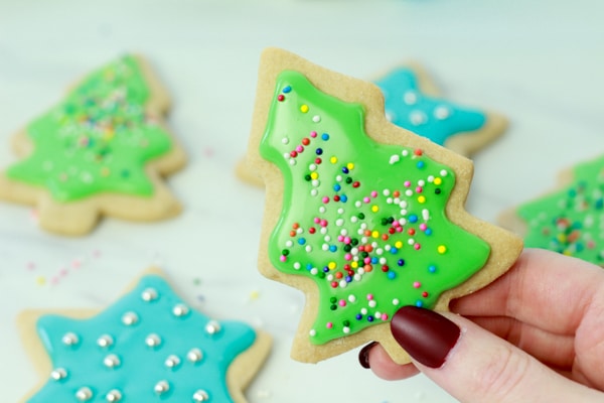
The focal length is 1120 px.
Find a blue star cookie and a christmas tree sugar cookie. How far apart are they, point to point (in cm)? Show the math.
Blue star cookie: at (436, 112), depth ≈ 37.4 cm
Christmas tree sugar cookie: at (359, 210), depth ≈ 26.3 cm
Difference in the image plane ≈ 4.5 cm
Depth difference = 37.4 - 26.3 = 11.1 cm
Total distance = √(difference in the image plane² + depth difference²) = √(4.5² + 11.1²) = 12.0 cm
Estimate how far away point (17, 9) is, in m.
0.44
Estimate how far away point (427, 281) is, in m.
0.26
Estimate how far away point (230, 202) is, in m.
0.37
